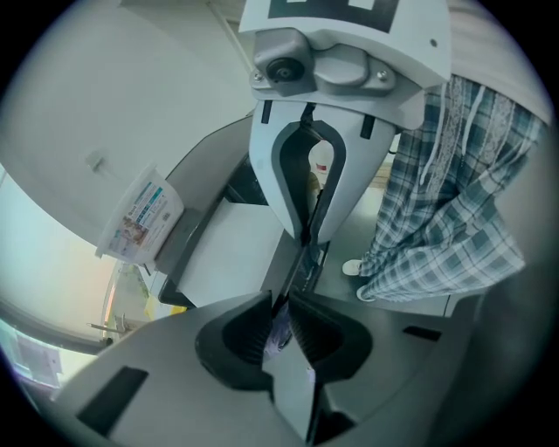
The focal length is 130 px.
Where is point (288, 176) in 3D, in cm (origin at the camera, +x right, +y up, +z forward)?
(1.0, 4.4, 11.5)

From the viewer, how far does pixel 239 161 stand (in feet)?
0.726

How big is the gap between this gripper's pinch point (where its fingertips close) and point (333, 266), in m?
1.006

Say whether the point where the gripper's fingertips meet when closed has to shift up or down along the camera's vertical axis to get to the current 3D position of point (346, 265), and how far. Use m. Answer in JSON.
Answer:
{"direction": "down", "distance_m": 0.215}

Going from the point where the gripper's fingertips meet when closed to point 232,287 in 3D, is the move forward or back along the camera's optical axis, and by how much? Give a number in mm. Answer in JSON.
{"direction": "forward", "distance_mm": 50}

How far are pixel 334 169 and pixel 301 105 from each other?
0.188 ft

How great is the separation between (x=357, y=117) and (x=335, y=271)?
3.489 ft

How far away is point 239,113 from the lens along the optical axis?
1142 mm

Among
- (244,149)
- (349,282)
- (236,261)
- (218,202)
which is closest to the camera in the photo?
(236,261)

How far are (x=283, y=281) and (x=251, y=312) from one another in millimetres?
45

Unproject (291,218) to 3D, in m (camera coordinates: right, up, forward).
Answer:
(0.012, 0.006, 0.119)

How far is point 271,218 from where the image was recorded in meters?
0.194

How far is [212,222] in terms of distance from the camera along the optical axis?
209mm

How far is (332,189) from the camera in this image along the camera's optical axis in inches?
3.94

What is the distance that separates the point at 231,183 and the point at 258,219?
78 millimetres

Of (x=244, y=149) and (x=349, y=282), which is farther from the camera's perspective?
(x=349, y=282)

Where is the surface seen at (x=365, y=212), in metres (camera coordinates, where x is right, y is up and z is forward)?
(0.829, 0.124, 1.114)

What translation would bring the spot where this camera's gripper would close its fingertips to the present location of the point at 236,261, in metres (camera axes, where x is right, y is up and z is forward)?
(-0.066, 0.003, 0.066)

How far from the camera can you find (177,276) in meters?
0.160

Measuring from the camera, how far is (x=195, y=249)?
0.612 feet

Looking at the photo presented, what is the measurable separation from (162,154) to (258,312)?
1076 millimetres

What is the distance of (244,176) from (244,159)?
0.110 ft

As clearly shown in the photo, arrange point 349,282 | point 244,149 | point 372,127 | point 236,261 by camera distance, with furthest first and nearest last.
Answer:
point 349,282 > point 244,149 > point 236,261 > point 372,127

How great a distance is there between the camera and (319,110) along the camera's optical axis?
77 mm

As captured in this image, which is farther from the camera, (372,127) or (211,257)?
(211,257)

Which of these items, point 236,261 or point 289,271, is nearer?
point 289,271

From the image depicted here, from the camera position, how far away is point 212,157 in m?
0.307
